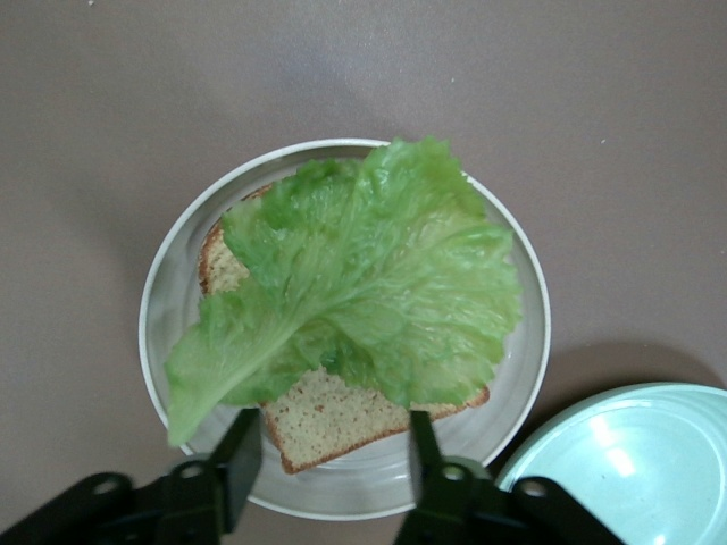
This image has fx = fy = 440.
Say the depth of pixel (536,59). Measure in centimetres. Just the number. Answer: 21.0
Say the depth of pixel (483,396). Measure in centimetres. Just the number. Answer: 23.1
Say the depth of pixel (352,474). Measure in centimetres. Just the number. Answer: 24.9
Say the depth of pixel (93,510). Measure in centimetres. Just the number. Answer: 9.9
